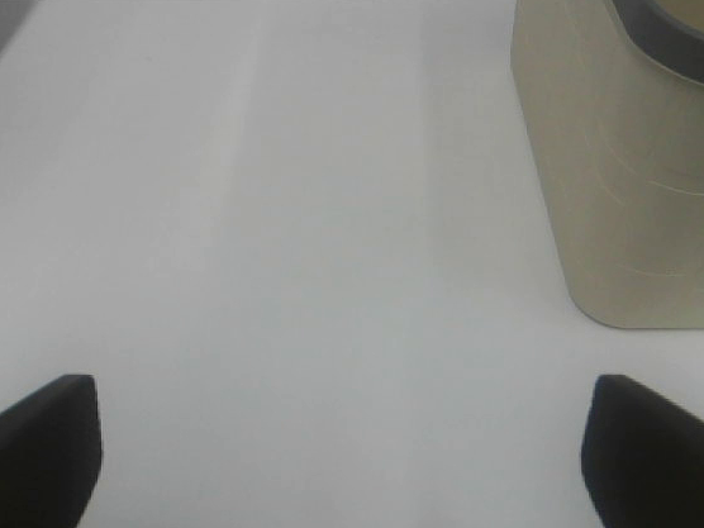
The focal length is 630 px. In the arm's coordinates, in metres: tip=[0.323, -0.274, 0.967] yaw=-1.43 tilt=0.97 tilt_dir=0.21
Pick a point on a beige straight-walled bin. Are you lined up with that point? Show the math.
Beige straight-walled bin: at (621, 163)
Going straight down, the gripper lands: below the image
Error right in the image ≈ 0.131 m
Error up in the image ≈ 0.172 m
Image right, in the arm's axes = (cos(yaw), sin(yaw)) = (cos(-1.43), sin(-1.43)) = (0.140, -0.990)
Image up, in the arm's axes = (-sin(yaw), cos(yaw)) = (0.990, 0.140)
Move = error right * image right + error up * image up = 0.131 * (0.140, -0.990) + 0.172 * (0.990, 0.140) = (0.189, -0.106) m
New position = tip + move = (0.323, -0.274) + (0.189, -0.106) = (0.512, -0.380) m
Length of the move = sqrt(0.189^2 + (-0.106)^2) = 0.217 m
Lined up (within 0.02 m)? 0.217 >= 0.02, so no
